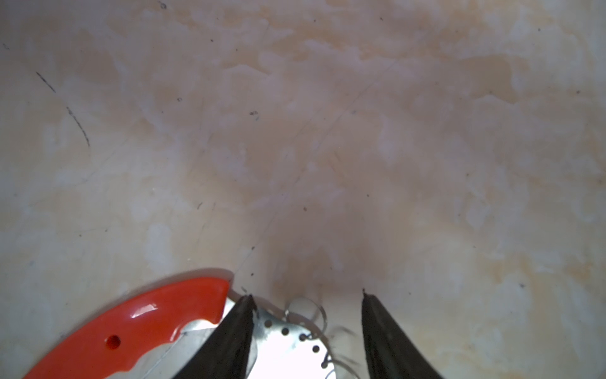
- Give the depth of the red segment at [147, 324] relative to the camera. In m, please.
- 0.108 m.
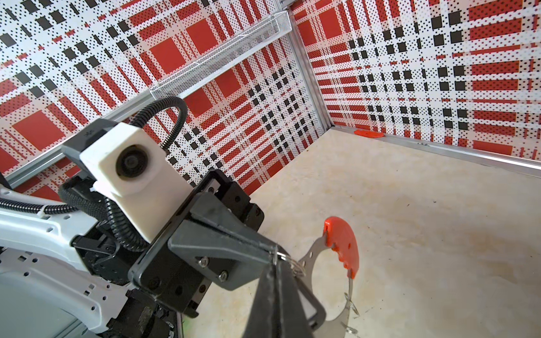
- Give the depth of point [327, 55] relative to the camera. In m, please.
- 0.701 m.
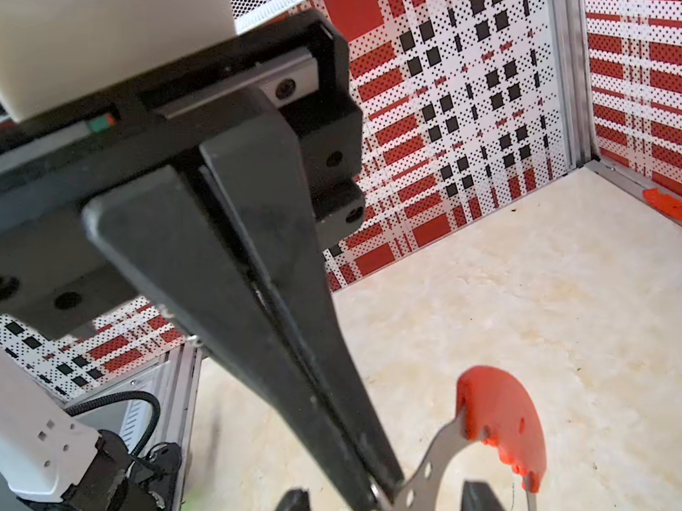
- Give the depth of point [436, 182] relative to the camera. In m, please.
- 0.736 m.
